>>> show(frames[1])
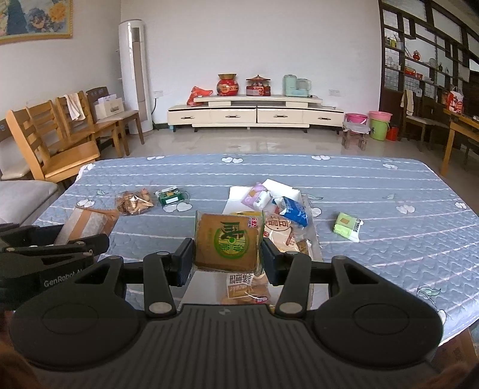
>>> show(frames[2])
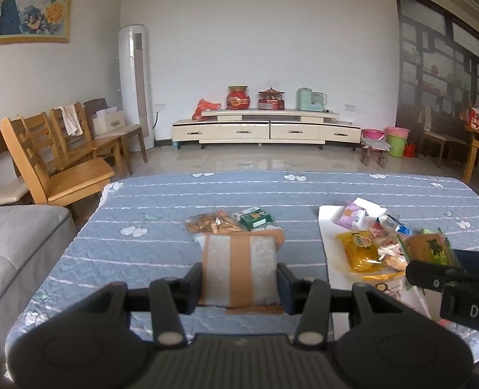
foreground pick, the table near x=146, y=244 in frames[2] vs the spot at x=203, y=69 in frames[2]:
table near x=146, y=244 in frames[2]
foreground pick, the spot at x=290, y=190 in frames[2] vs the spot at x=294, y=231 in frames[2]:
spot at x=294, y=231 in frames[2]
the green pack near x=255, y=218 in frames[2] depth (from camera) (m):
0.452
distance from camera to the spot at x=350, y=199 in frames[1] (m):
0.497
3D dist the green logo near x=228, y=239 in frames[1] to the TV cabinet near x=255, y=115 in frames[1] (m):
2.670
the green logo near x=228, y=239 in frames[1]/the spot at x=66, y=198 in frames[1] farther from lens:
spot at x=66, y=198 in frames[1]
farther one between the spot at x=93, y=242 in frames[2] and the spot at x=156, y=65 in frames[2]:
spot at x=156, y=65 in frames[2]
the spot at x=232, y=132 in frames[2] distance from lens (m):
2.607
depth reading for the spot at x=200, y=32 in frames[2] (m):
2.326
